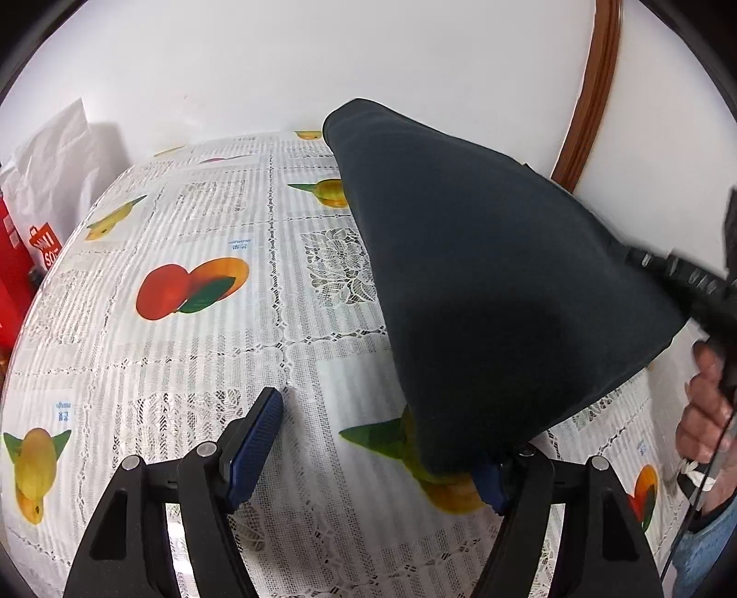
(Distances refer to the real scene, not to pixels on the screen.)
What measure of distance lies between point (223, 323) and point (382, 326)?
0.293ft

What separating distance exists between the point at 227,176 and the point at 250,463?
0.993 feet

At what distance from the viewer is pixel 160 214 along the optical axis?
21.0cm

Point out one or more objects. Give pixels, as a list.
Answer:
- red bag (41, 248)
- white paper bag (50, 161)
- dark small garment (482, 275)

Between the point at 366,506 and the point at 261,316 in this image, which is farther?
the point at 261,316

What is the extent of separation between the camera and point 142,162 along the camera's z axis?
0.299 m

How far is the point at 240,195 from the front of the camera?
240 millimetres

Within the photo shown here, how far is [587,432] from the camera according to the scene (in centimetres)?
12.4

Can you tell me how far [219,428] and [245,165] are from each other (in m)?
0.306

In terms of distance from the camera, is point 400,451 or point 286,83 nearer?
point 400,451

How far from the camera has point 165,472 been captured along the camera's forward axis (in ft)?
0.208

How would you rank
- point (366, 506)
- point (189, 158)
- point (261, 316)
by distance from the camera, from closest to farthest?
point (366, 506) → point (261, 316) → point (189, 158)

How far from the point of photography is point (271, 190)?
0.817ft

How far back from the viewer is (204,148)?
0.332 meters

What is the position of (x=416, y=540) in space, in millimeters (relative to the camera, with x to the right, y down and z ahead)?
(21, 90, 88)

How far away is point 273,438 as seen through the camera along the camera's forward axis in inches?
4.03

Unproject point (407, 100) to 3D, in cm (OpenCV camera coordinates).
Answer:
(8.0, -39.7, 40.5)

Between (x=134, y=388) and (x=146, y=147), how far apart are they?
47.4 cm
